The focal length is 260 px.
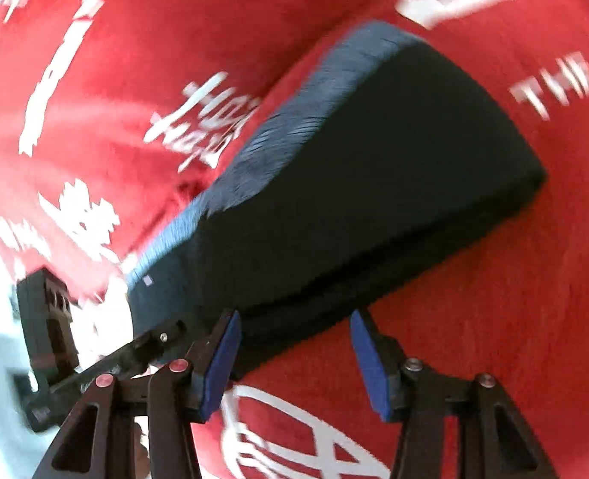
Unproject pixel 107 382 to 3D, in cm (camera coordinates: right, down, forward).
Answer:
(-6.1, 4.6, 6.0)

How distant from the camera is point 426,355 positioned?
126 millimetres

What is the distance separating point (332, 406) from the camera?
6.26 inches

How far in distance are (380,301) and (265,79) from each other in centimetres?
24.4

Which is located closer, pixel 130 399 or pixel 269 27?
pixel 130 399

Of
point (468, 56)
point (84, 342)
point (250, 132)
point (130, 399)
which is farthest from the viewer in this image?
point (84, 342)

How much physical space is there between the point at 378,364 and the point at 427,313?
0.071 m

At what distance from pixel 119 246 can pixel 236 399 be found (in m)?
0.392

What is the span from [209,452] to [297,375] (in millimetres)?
253

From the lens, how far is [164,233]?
333 mm

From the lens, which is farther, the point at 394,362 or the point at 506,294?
the point at 506,294

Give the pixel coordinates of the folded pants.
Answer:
(366, 196)

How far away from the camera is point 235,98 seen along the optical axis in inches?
10.24

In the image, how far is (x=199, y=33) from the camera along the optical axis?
171 millimetres

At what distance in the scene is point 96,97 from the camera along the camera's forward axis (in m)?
0.210

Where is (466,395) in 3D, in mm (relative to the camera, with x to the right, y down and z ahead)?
(56, 50, 60)

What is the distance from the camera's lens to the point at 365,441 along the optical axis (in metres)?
0.136

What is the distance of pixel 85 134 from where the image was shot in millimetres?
256
